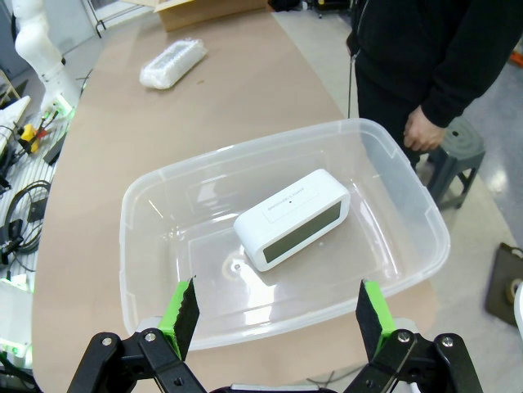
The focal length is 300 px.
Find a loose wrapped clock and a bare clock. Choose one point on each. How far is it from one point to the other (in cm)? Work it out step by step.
Loose wrapped clock: at (172, 63), depth ≈ 58.7 cm
Bare clock: at (294, 219), depth ≈ 31.8 cm
Difference across the image ≈ 40.2 cm
Depth difference = 58.7 - 31.8 = 26.9 cm
Straight-line distance = √(difference across the image² + depth difference²) = √(40.2² + 26.9²) = 48.4 cm
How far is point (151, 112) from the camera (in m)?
0.580
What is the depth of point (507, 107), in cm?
169.4
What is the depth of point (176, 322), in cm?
10.4
